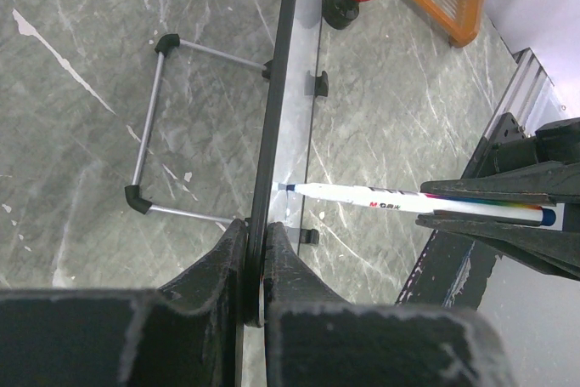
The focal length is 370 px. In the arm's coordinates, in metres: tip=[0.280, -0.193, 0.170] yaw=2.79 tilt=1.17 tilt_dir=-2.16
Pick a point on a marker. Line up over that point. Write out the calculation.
Marker: pixel (528, 214)
Going straight down, the gripper lands at: (165, 247)
Gap right in the picture ≈ 0.118 m
Gap up in the picture ≈ 0.009 m
Picture right, in the arm's axes = (cos(yaw), sin(yaw)) = (cos(2.79), sin(2.79)) = (-0.939, 0.344)
Picture up, in the arm's axes = (-sin(yaw), cos(yaw)) = (-0.344, -0.939)
Move = gap right × picture right + gap up × picture up = 0.118 × (-0.939, 0.344) + 0.009 × (-0.344, -0.939) = (-0.114, 0.032) m
Goal = tip + move = (0.280, -0.193) + (-0.114, 0.032) = (0.166, -0.161) m
Distance to move = √((-0.114)² + 0.032²) = 0.118 m
Lined up before the move (within 0.02 m)? 0.118 ≥ 0.02, so no
